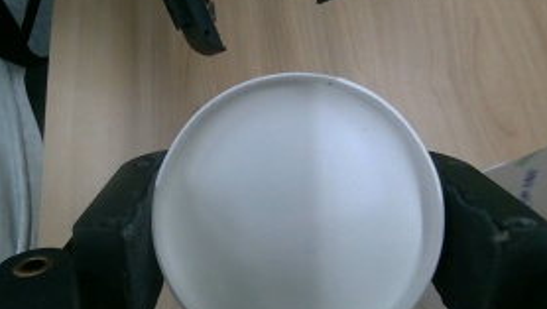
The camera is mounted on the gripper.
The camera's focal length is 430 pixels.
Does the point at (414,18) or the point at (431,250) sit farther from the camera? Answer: the point at (414,18)
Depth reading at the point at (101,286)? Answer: roughly 6.8 cm
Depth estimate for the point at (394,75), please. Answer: roughly 32.9 cm
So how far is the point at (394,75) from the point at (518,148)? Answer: roughly 10.0 cm
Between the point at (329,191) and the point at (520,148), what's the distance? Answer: roughly 27.5 cm
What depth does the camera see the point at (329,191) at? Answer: roughly 8.0 cm
